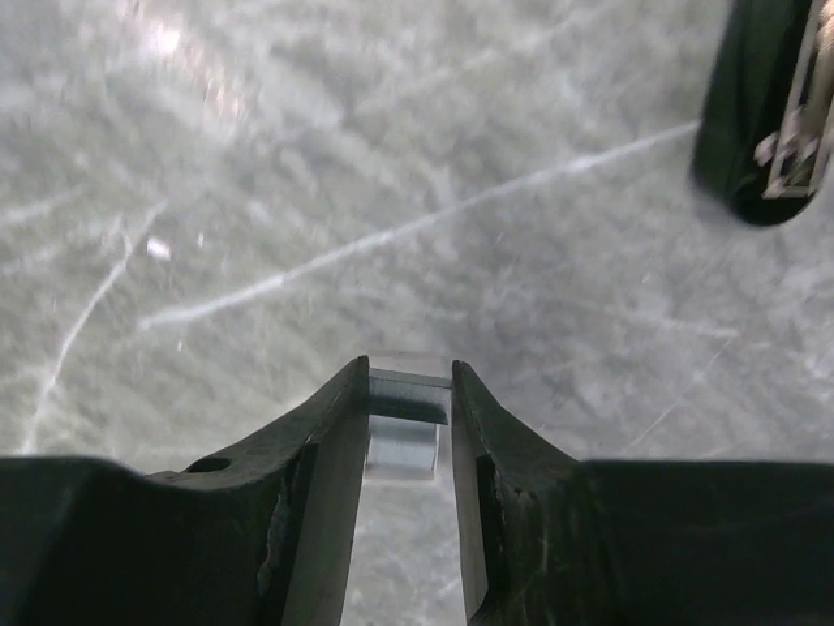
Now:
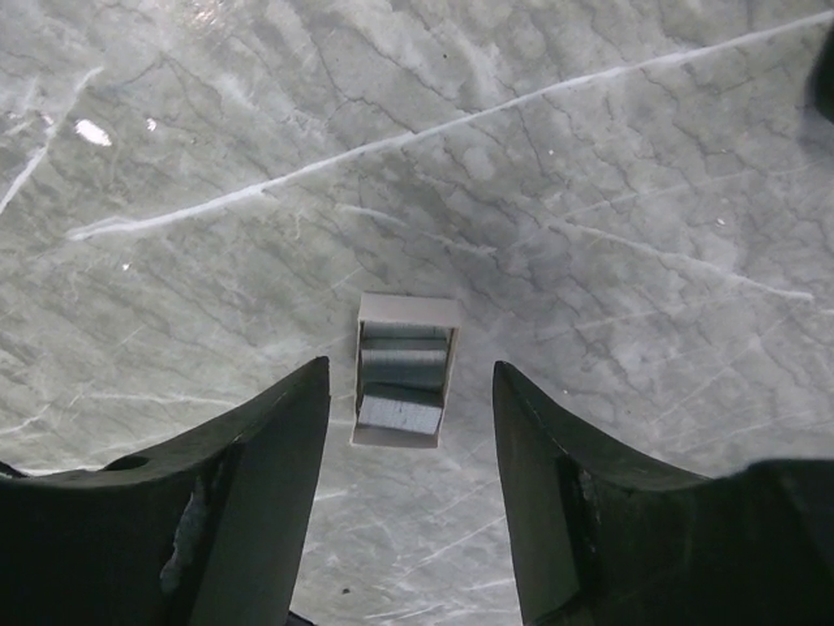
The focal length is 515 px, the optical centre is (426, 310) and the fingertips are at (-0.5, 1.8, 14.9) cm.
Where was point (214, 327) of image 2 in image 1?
[248, 389]
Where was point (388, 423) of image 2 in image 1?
[393, 461]
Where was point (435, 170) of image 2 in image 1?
[412, 256]
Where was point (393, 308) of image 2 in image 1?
[390, 362]
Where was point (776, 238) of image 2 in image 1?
[694, 288]
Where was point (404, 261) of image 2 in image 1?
[395, 327]
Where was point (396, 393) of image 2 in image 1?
[396, 434]
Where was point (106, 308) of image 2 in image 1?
[164, 379]
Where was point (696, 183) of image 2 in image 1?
[619, 251]
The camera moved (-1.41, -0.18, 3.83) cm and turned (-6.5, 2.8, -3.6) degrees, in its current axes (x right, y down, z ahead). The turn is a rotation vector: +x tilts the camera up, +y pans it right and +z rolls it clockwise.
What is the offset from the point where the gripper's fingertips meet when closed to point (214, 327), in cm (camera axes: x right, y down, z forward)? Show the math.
In image 1: (248, 389)
Lens distortion: small
Corrected for the turn = (248, 389) rotated by (6.5, -2.8, 3.6) degrees = (218, 319)
Parallax in y = 319 − 327 = -8 px, too small to triangulate
Estimated depth ≈ 16.2 cm
Right of the camera = (x − centre x) × depth / focal length = (214 − 426) × 16.2 / 515 = -6.7 cm
Down from the camera = (y − centre y) × depth / focal length = (327 − 310) × 16.2 / 515 = 0.5 cm
Offset = (right, down, depth) − fingertips = (-6.7, 0.5, 16.2) − (-0.5, 1.8, 14.9) = (-6.2, -1.3, 1.3) cm
Would closing now pinch that exact spot? no
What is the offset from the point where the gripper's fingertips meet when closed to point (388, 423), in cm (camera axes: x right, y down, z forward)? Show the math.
In image 1: (393, 461)
Lens distortion: small
Corrected for the turn = (393, 461) rotated by (6.5, -2.8, 3.6) degrees = (361, 397)
Parallax in x = 361 − 388 = -27 px
Pixels from centre = 361 − 426 = -65 px
Depth = (focal length × move right − pixels from centre × move ahead) / parallax = (515 × (-1.41) − (-65) × 3.83) / (-27) = (-726.15 − (-248.95)) / (-27) = -477.2 / (-27) = 17.7 cm
Right of the camera = (x − centre x) × depth / focal length = (388 − 426) × 17.7 / 515 = -1.3 cm
Down from the camera = (y − centre y) × depth / focal length = (423 − 310) × 17.7 / 515 = 3.9 cm
Offset = (right, down, depth) − fingertips = (-1.3, 3.9, 17.7) − (-0.5, 1.8, 14.9) = (-0.8, 2.1, 2.8) cm
Would closing now pinch that exact spot? no
